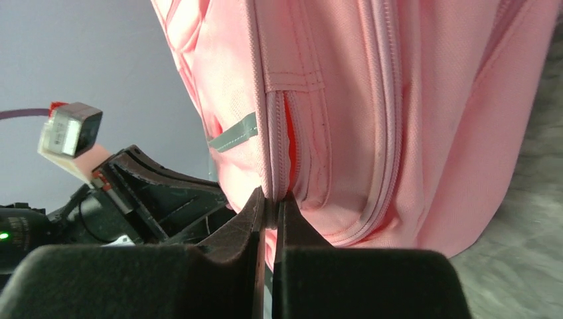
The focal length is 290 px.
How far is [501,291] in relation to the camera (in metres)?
0.157

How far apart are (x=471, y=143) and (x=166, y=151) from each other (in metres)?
0.717

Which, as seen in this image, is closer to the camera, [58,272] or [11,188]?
[58,272]

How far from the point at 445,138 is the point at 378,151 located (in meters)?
0.029

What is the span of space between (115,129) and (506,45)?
0.716 metres

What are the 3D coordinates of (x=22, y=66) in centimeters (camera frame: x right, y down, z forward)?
(-48.6, -16.8, 52.3)

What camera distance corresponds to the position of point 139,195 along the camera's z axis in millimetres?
284

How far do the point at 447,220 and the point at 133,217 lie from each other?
27.2 centimetres

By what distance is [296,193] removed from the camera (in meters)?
0.131

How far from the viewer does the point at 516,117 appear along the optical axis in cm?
12.6

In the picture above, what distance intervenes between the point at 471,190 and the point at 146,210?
0.276 metres

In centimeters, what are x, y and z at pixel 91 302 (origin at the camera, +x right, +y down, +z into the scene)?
(-2.0, 1.5, 3.0)

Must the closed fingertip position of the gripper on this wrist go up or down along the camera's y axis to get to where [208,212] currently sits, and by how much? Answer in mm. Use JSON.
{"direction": "down", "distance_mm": 41}

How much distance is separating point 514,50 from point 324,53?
7.8 cm

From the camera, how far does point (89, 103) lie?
60.1cm

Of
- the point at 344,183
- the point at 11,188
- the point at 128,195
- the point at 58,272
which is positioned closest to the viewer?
the point at 58,272

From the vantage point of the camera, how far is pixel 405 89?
110mm

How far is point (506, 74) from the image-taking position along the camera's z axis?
4.69 inches

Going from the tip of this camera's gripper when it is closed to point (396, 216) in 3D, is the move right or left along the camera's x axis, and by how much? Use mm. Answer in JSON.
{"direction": "right", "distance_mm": 56}

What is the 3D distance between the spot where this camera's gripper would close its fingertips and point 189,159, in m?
0.675

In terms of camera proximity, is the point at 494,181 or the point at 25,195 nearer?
the point at 494,181

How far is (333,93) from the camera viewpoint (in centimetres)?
11.8

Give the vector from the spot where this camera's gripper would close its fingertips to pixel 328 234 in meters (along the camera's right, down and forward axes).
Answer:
(0.027, 0.020, -0.003)

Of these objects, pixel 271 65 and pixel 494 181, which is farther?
pixel 494 181

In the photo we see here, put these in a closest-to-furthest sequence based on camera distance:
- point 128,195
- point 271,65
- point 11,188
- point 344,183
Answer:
1. point 271,65
2. point 344,183
3. point 128,195
4. point 11,188

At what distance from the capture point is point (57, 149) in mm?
249

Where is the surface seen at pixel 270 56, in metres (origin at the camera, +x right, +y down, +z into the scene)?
(-0.006, -0.039, 0.110)
